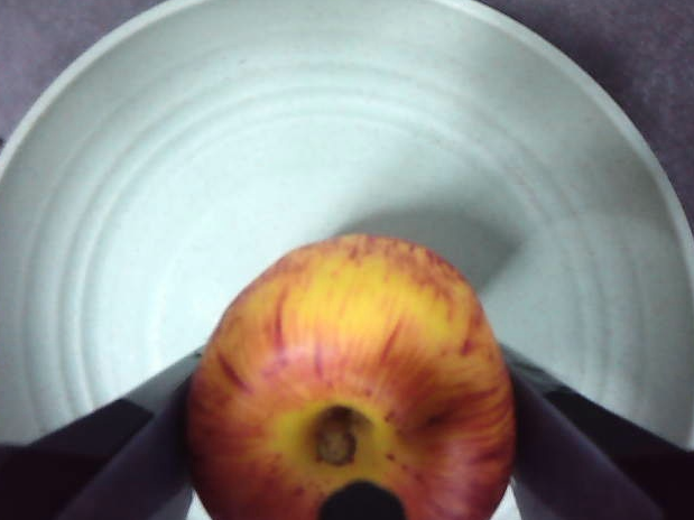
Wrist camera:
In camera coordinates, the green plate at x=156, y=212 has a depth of 15.1 centimetres.
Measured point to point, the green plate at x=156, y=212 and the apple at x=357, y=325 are 9.5 centimetres apart.
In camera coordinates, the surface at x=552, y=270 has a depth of 14.2 centimetres.
